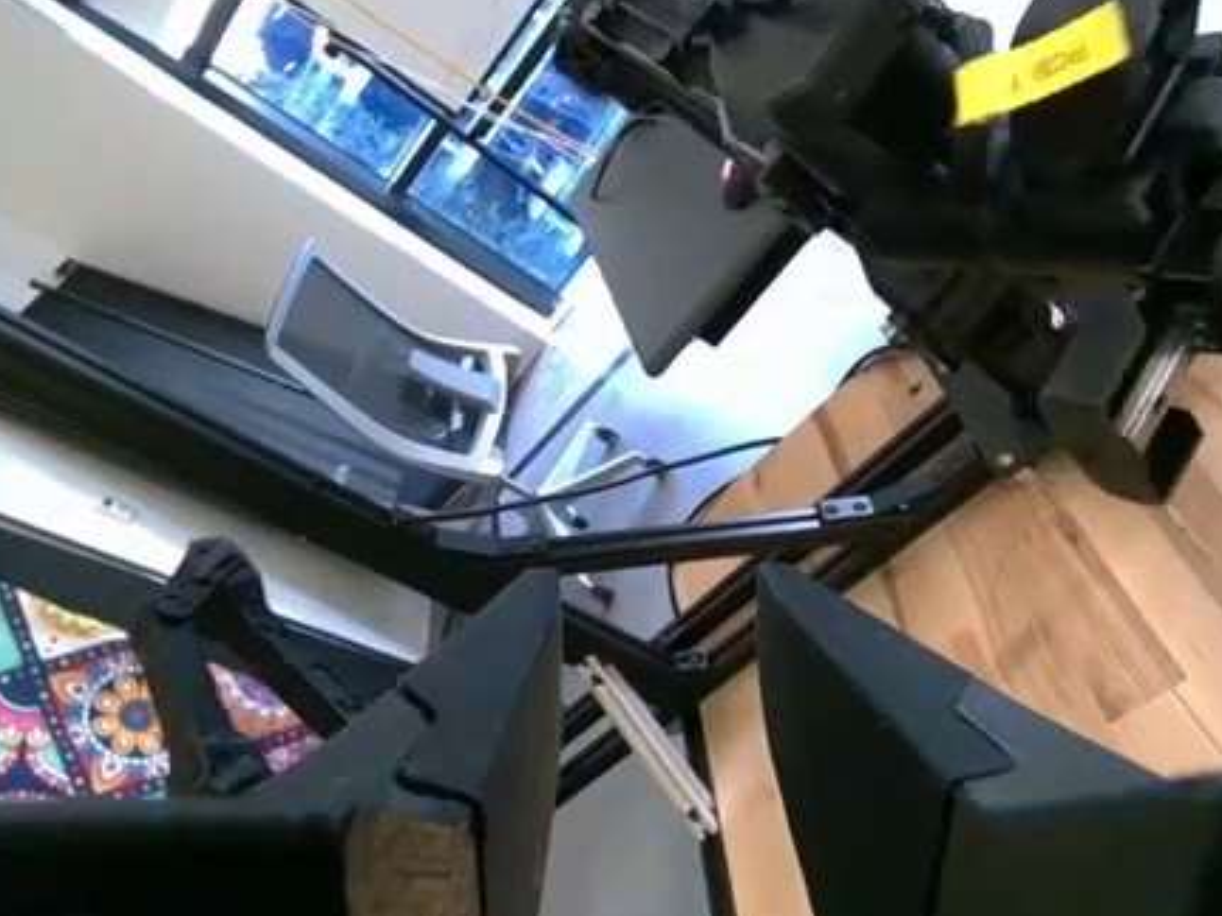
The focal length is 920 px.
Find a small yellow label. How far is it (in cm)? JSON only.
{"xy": [1024, 75], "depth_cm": 23.9}
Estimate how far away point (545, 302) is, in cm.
383.2
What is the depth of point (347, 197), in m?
3.531
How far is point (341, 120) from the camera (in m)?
3.443
